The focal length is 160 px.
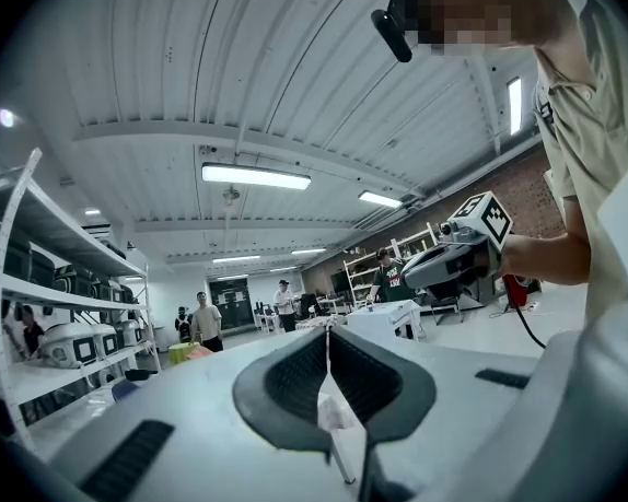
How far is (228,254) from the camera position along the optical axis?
462.9 cm

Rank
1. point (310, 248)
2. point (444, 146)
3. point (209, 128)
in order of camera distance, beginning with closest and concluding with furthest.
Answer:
point (209, 128) → point (444, 146) → point (310, 248)

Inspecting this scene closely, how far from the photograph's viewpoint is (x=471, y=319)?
212.9 centimetres

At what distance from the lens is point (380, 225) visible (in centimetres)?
457.6

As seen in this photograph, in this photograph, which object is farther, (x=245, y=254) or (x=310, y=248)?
(x=310, y=248)

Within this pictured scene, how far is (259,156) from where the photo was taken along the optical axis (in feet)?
5.90

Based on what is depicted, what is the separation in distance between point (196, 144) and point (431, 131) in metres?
2.99

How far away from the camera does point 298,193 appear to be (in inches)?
108.80

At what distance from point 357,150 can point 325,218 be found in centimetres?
216.7

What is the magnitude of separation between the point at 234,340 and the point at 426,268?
6035mm

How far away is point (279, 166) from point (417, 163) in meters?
2.38

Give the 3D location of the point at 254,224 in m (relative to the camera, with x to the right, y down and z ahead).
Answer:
(-1.212, -0.528, 3.244)

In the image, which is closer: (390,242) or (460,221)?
(460,221)

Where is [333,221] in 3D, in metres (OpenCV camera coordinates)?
(0.509, -0.791, 4.335)

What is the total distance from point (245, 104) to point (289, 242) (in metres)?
4.19

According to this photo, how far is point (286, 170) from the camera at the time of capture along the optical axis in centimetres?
214.4

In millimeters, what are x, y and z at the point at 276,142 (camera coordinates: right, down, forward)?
(-406, -1127, 1520)

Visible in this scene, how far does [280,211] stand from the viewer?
10.729 feet

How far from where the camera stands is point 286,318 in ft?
12.24

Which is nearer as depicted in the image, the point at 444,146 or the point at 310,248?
the point at 444,146

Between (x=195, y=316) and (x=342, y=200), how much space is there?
3791 millimetres

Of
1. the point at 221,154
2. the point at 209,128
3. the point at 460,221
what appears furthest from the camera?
the point at 221,154

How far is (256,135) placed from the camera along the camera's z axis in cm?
142.4
